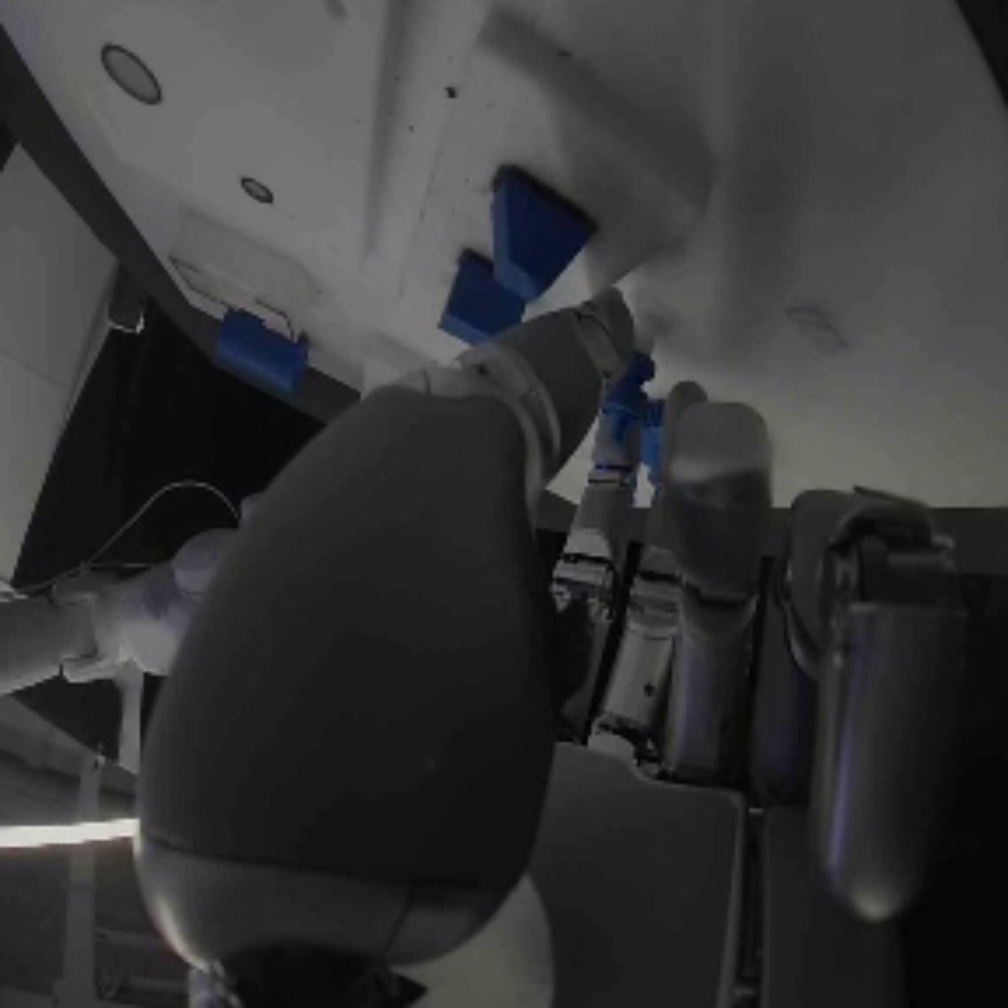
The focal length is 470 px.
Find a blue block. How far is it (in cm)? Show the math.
Pixel: (537, 232)
Opposite edges: (494, 216), (566, 266)
Apparent span = sqrt((566 - 494)^2 + (266 - 216)^2) = 88 px
Physical span: about 1.7 cm
Distance = focal length * physical span / apparent span = 470 * 1.7 / 88 = 9.1 cm
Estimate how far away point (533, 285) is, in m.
0.096
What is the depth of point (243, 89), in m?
0.094
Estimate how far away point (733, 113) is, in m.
0.070
